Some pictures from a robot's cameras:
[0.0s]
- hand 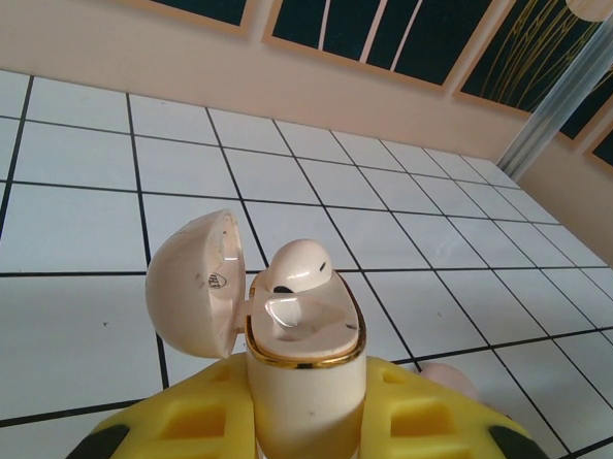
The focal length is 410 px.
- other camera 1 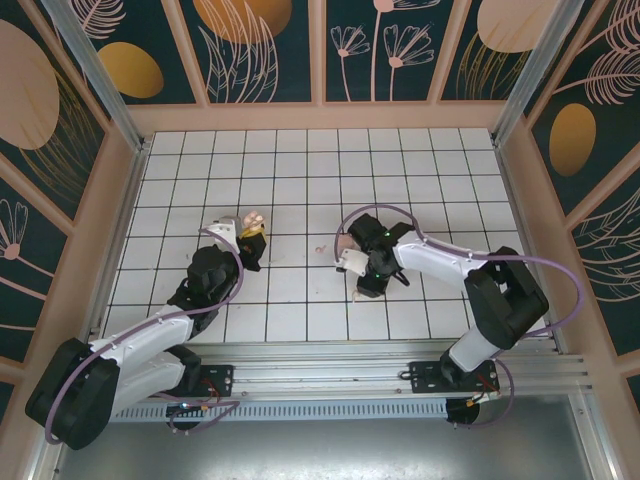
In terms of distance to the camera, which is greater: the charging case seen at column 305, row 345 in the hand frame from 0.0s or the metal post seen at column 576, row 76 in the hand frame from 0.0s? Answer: metal post
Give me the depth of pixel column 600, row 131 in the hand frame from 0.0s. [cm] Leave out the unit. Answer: 73.5
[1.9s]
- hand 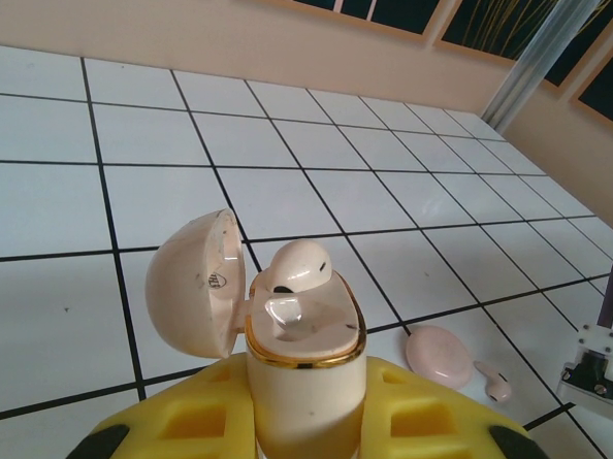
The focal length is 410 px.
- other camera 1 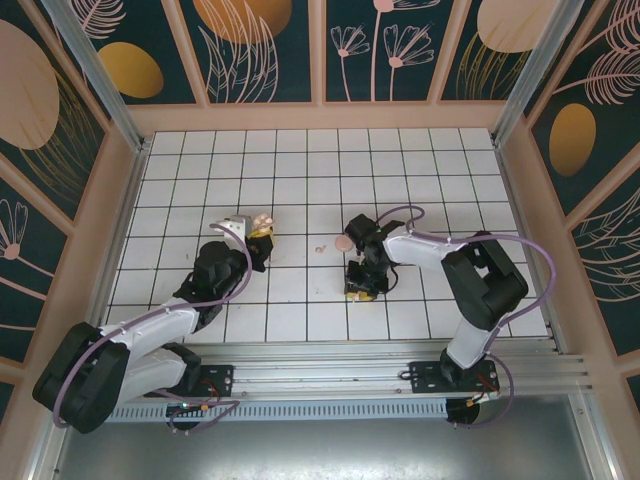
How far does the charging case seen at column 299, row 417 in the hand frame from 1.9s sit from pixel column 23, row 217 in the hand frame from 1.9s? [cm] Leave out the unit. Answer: 28.6
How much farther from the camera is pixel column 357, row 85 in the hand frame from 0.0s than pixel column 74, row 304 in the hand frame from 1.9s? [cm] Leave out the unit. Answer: 37.2
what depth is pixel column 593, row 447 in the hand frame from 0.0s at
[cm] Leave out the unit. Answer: 34.1
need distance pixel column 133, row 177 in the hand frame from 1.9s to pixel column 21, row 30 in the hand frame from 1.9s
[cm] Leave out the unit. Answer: 23.4
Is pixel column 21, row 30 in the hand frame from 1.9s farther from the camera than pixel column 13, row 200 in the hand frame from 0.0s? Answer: Yes.
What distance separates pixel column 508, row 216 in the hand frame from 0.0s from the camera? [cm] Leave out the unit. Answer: 65.5
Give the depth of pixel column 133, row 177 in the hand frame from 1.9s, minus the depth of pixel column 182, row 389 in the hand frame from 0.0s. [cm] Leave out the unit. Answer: 26.8
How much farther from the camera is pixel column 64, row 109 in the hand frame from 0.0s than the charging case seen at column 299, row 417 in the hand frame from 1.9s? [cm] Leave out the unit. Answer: 35.6
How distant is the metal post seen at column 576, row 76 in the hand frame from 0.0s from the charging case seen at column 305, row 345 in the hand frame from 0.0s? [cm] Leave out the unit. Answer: 88.8
